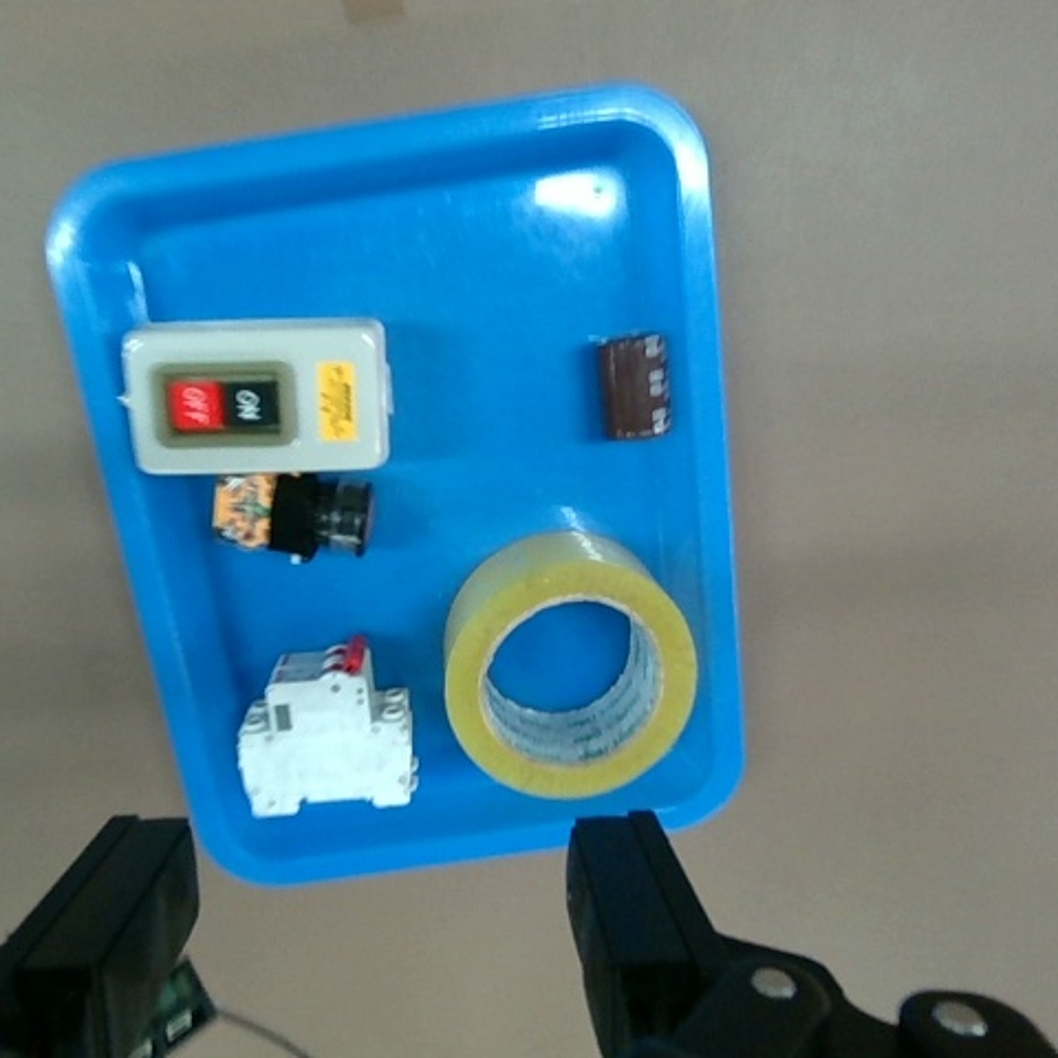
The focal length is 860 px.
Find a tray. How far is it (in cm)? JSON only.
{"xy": [386, 144], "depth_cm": 33.3}
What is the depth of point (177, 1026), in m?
0.476
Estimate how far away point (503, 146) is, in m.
0.340
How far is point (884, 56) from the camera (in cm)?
34.8
